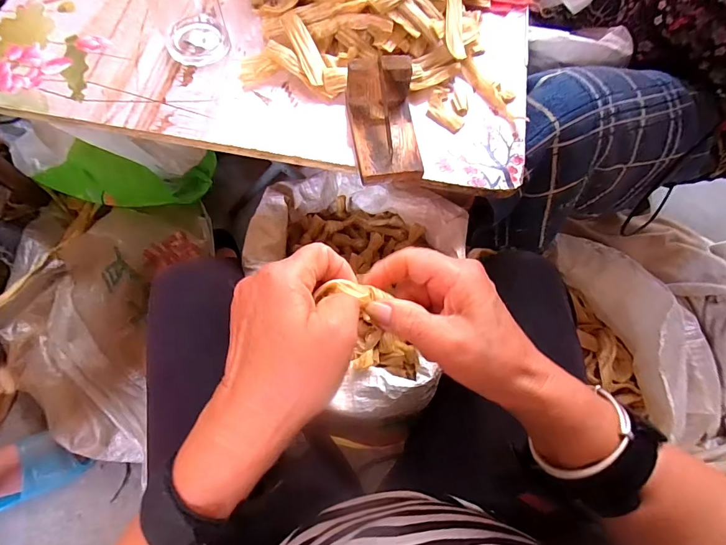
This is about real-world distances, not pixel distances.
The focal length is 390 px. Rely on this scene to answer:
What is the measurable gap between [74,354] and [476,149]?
63.6cm

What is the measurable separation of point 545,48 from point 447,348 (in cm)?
48.3

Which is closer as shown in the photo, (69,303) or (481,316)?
(481,316)

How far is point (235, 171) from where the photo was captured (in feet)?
3.006

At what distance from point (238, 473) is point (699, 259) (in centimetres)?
86.4

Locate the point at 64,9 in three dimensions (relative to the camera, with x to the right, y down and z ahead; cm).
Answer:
(-33.7, -29.7, 44.1)

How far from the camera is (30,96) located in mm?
395

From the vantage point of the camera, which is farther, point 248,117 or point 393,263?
point 248,117

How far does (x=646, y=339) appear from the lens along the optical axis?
23.25 inches

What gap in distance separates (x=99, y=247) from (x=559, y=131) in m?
0.706

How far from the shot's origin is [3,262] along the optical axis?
2.737 ft

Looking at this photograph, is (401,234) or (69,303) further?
(69,303)

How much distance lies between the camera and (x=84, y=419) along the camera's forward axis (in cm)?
62.2

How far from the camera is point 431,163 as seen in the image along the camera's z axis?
398 mm

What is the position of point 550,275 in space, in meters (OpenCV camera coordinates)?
(0.224, 0.003, 0.466)

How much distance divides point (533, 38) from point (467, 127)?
0.678ft

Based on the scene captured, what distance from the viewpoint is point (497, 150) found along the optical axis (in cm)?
40.9

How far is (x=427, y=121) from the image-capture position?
414 millimetres

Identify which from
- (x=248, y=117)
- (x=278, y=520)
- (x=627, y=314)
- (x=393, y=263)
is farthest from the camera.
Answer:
(x=627, y=314)

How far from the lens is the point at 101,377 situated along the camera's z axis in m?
0.600

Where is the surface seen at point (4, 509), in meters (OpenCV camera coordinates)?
(-0.580, 0.384, 0.631)

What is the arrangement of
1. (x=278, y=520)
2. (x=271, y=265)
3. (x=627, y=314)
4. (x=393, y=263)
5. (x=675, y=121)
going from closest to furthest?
(x=271, y=265), (x=393, y=263), (x=278, y=520), (x=675, y=121), (x=627, y=314)

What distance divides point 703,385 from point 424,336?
0.618 meters
